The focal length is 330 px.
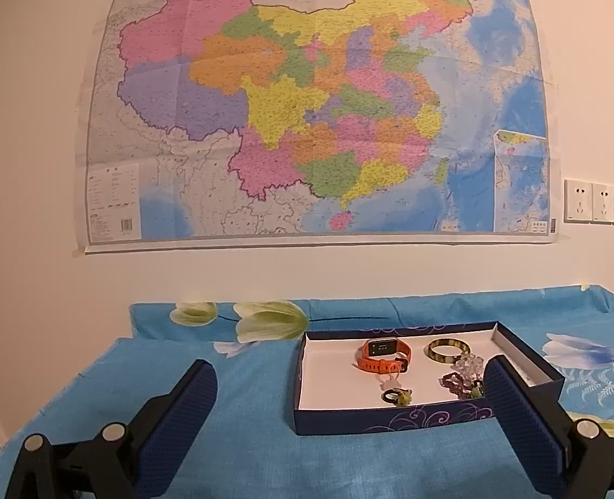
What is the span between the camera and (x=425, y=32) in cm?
47.8

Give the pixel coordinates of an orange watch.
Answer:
(383, 355)

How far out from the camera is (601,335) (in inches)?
15.09

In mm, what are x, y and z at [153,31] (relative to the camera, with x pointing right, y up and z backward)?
(-315, 425, -495)

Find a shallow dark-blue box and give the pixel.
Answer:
(390, 421)

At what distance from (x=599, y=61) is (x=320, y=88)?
680mm

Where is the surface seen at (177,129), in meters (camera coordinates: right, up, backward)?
(-0.230, 0.208, -0.524)

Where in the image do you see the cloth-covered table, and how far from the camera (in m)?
(292, 486), 0.218 m

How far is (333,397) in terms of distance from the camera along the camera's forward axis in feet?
1.133

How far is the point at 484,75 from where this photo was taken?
486mm

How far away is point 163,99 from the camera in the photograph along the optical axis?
51.7 cm

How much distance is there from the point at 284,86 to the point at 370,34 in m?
0.178

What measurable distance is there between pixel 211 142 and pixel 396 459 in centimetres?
52.0

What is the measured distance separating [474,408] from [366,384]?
13.4 cm

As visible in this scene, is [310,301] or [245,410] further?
[310,301]

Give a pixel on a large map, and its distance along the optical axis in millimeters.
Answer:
(314, 97), 505 millimeters

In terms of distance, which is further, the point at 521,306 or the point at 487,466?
the point at 521,306

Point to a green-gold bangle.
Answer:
(447,349)

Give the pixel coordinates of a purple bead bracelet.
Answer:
(461, 378)

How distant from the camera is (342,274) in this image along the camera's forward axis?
550 millimetres

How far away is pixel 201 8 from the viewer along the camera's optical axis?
484mm

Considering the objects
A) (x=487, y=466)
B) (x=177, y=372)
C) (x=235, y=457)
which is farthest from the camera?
(x=177, y=372)

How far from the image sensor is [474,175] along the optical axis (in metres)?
0.517
